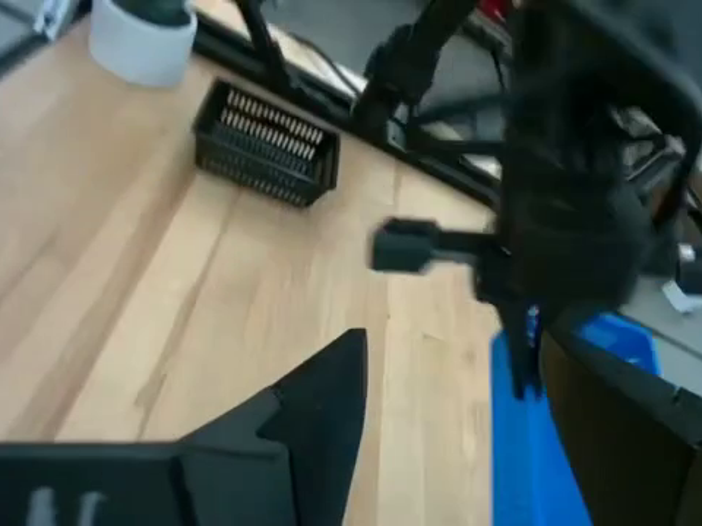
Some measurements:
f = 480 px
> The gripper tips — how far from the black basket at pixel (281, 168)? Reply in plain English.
The black basket sits 0.425 m from the gripper's fingertips.
